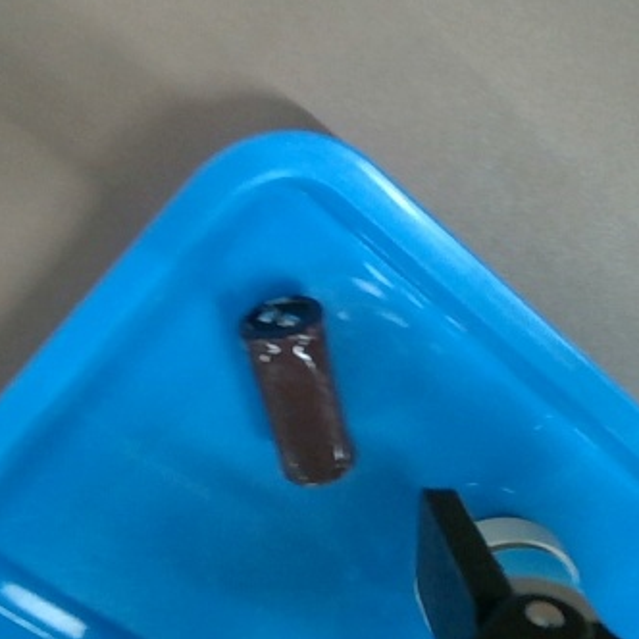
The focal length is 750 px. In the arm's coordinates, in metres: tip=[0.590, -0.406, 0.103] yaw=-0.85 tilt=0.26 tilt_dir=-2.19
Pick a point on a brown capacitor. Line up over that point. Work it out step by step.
Brown capacitor: at (283, 330)
Spot straight below the gripper: (196, 322)
Error right in the picture ≈ 0.029 m
Error up in the picture ≈ 0.006 m
Picture right, in the arm's axes = (cos(yaw), sin(yaw)) = (cos(-0.85), sin(-0.85)) = (0.660, -0.751)
Picture up, in the arm's axes = (-sin(yaw), cos(yaw)) = (0.751, 0.660)
Move = error right × picture right + error up × picture up = 0.029 × (0.660, -0.751) + 0.006 × (0.751, 0.660) = (0.024, -0.018) m
New position = tip + move = (0.590, -0.406) + (0.024, -0.018) = (0.614, -0.424) m
Distance to move = √(0.024² + (-0.018)²) = 0.030 m
Lined up before moving (within 0.02 m)? 0.030 ≥ 0.02, so no
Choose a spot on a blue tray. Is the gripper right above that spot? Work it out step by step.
Blue tray: at (158, 566)
Spot straight below the gripper: (196, 322)
Error right in the picture ≈ -0.020 m
Error up in the picture ≈ -0.110 m
Picture right, in the arm's axes = (cos(yaw), sin(yaw)) = (cos(-0.85), sin(-0.85)) = (0.660, -0.751)
Picture up, in the arm's axes = (-sin(yaw), cos(yaw)) = (0.751, 0.660)
Move = error right × picture right + error up × picture up = -0.020 × (0.660, -0.751) + (-0.110) × (0.751, 0.660) = (-0.096, -0.058) m
New position = tip + move = (0.590, -0.406) + (-0.096, -0.058) = (0.494, -0.464) m
Distance to move = √((-0.096)² + (-0.058)²) = 0.112 m
Lined up (within 0.02 m)? 0.112 ≥ 0.02, so no
